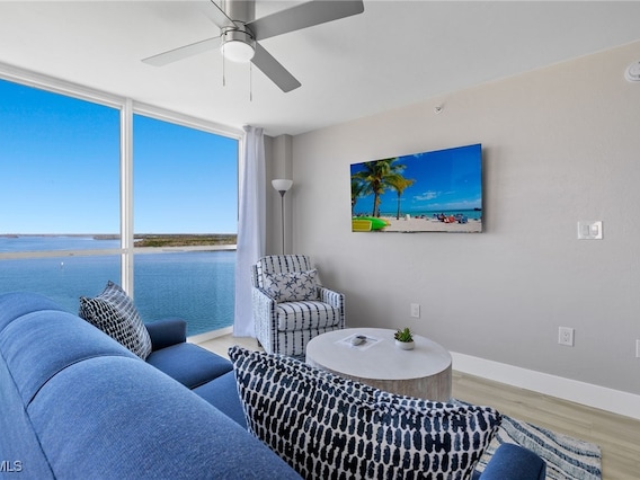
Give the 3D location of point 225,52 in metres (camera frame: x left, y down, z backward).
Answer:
(0.47, -0.93, -1.66)

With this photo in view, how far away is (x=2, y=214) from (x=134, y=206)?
0.93 metres

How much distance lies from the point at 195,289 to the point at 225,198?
1108mm

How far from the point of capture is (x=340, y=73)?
8.32ft

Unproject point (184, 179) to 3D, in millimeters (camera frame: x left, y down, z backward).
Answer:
(1503, -665, -3644)

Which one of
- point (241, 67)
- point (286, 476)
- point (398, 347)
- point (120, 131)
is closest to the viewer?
point (286, 476)

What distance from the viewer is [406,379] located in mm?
1611

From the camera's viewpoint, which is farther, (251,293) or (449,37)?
(251,293)

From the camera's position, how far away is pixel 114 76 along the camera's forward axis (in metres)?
2.48

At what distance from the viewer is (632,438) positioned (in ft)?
6.65

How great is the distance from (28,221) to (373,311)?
312 centimetres

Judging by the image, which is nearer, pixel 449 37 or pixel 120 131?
pixel 449 37

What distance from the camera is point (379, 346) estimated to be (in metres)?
2.05

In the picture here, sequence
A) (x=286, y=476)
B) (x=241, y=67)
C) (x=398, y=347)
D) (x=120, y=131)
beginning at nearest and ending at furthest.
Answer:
(x=286, y=476), (x=398, y=347), (x=241, y=67), (x=120, y=131)

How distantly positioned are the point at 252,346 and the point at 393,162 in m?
2.33

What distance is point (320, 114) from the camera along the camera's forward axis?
343 centimetres

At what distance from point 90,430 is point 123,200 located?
2.96 metres

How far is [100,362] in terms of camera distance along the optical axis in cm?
67

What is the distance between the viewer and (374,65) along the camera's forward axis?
2.43m

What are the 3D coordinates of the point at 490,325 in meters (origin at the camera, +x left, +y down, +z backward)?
(-1.39, 0.70, -2.82)

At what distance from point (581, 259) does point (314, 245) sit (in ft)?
8.09

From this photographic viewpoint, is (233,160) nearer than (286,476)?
No

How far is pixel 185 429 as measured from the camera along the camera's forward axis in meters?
0.47
